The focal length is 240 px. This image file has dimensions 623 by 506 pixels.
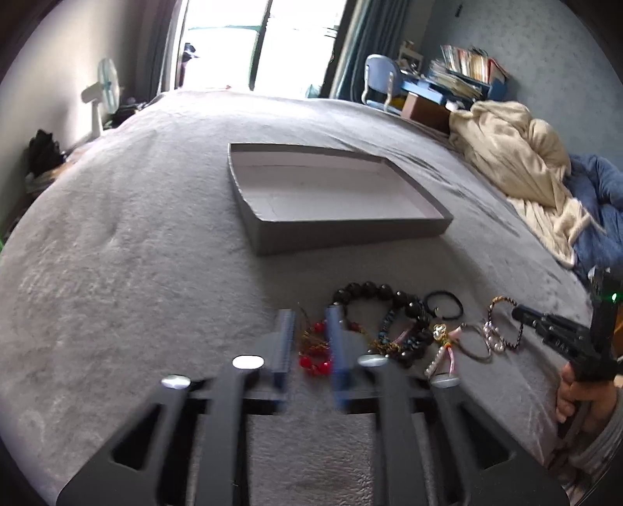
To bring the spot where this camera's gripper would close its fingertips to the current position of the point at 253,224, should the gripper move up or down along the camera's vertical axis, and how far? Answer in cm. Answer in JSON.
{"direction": "up", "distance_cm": 6.3}

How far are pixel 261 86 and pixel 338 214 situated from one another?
2667mm

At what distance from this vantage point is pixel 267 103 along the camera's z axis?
0.697 m

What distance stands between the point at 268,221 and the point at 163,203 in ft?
0.463

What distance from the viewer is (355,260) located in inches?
9.39

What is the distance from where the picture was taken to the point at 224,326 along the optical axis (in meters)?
0.151

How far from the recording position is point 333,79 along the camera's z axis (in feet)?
6.710

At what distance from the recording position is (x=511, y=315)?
0.783ft

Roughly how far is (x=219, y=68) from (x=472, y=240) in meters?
2.950

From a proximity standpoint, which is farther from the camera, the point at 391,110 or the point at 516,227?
the point at 391,110

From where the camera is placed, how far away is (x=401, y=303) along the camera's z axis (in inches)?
7.74

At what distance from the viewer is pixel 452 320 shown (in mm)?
208

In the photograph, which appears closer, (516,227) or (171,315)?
(171,315)

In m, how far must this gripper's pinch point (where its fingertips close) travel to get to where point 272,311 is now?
0.050

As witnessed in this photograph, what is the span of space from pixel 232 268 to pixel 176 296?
5.3 centimetres

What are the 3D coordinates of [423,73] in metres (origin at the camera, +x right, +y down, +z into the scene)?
(1.114, -1.839, 1.680)

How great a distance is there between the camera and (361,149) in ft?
1.739

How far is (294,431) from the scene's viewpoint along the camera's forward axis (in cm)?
10.8

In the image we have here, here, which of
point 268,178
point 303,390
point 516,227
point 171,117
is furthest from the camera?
point 516,227

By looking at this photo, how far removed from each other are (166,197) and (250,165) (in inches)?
5.52

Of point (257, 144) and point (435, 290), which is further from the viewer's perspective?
point (257, 144)

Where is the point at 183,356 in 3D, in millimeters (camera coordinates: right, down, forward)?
(-81, 62, 126)

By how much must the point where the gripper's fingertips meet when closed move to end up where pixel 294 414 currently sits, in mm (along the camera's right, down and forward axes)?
(-10, 56, -13)

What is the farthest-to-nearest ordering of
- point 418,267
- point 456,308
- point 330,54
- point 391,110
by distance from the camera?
point 330,54 → point 391,110 → point 418,267 → point 456,308

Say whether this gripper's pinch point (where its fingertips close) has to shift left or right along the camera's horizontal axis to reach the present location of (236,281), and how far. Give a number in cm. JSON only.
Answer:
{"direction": "left", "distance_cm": 5.9}

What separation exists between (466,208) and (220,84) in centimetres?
285.9

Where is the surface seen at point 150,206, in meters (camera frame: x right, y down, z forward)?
(-0.179, -0.056, 0.219)
